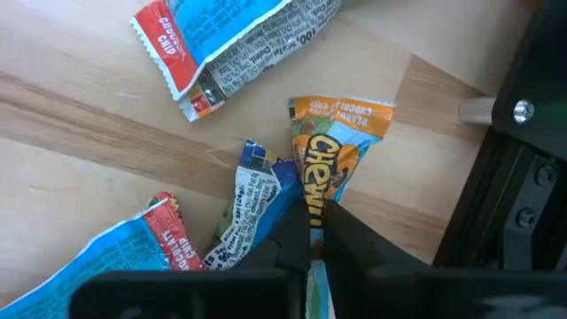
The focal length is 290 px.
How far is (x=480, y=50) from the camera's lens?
14.0 centimetres

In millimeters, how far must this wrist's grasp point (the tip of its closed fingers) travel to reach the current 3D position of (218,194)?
40

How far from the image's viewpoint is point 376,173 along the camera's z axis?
0.14 m

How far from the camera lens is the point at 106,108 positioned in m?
0.10

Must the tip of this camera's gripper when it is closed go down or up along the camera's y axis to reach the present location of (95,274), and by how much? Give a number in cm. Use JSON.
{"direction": "down", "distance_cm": 2.0}

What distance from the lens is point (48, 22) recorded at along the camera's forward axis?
0.10 meters

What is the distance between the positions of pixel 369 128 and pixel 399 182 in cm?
5.1

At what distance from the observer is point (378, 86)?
0.13 metres

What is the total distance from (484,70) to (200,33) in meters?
0.14

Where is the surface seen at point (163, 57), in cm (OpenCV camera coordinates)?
(-4.1, -3.5, 9.6)

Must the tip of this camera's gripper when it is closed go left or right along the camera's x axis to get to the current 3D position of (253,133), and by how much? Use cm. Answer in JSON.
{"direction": "left", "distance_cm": 2.4}

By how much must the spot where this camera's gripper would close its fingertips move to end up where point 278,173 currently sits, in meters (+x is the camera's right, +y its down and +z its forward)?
(-0.013, -0.014, 0.004)

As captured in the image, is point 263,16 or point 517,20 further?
point 517,20

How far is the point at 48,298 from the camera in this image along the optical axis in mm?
98

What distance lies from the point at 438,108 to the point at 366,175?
4.8 centimetres

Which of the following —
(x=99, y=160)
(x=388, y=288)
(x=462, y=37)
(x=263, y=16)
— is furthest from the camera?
(x=462, y=37)

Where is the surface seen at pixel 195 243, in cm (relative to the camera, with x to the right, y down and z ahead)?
(-3.8, 3.4, 12.1)

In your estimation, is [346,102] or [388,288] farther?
[346,102]

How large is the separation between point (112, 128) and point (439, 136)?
0.15 m

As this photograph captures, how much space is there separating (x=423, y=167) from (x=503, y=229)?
44 millimetres

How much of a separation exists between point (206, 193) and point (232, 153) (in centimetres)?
2.0

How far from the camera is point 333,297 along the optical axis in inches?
3.25

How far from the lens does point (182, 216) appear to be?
0.388 ft

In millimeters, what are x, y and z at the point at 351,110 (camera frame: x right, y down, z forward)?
(24, -18, 104)

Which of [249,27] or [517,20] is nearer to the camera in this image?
[249,27]

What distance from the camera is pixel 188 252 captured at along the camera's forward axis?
10.1cm

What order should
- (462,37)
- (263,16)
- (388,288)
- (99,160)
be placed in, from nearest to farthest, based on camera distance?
(388,288) → (263,16) → (99,160) → (462,37)
